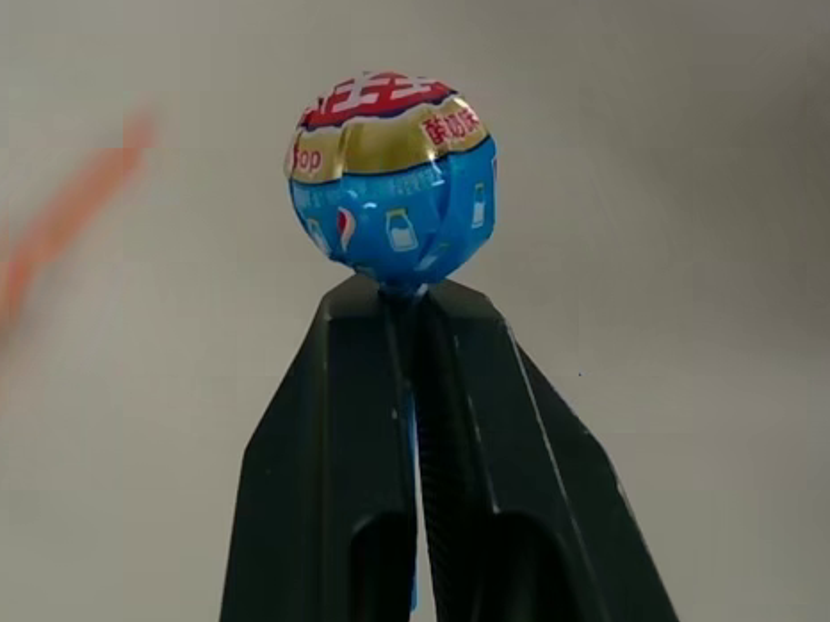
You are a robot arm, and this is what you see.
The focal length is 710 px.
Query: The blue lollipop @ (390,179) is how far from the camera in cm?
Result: 8
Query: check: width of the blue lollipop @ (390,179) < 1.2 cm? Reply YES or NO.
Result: NO
